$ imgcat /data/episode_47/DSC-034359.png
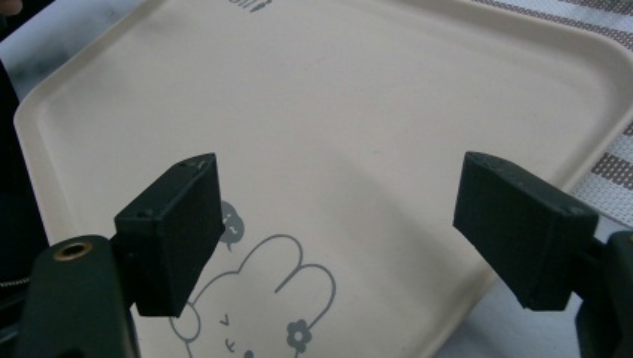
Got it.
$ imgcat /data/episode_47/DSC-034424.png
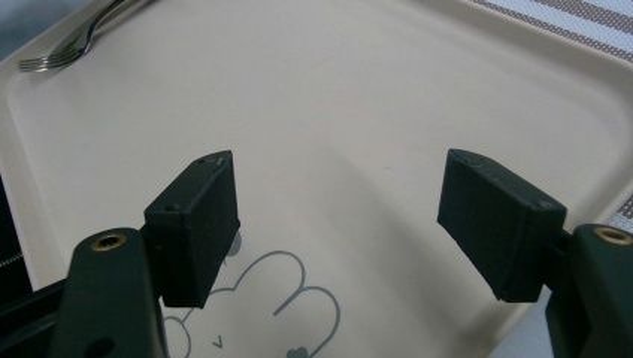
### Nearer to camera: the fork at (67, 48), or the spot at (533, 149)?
The spot at (533, 149)

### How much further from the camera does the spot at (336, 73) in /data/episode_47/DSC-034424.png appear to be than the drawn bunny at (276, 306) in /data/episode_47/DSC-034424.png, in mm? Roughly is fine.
Roughly 52 mm

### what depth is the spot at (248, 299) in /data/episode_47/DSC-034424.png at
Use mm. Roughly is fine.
Roughly 142 mm

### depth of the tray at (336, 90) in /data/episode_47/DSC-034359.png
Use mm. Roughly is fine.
Roughly 194 mm

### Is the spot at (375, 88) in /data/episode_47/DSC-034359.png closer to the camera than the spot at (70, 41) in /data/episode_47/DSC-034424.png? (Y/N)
Y

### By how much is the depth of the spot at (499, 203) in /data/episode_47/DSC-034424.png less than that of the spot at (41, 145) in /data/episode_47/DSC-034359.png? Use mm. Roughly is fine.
187 mm

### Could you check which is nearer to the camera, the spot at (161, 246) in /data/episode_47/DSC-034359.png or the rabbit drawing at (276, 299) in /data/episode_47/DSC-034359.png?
The spot at (161, 246) in /data/episode_47/DSC-034359.png

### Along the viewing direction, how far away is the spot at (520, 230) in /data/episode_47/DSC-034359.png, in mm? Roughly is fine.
Roughly 76 mm

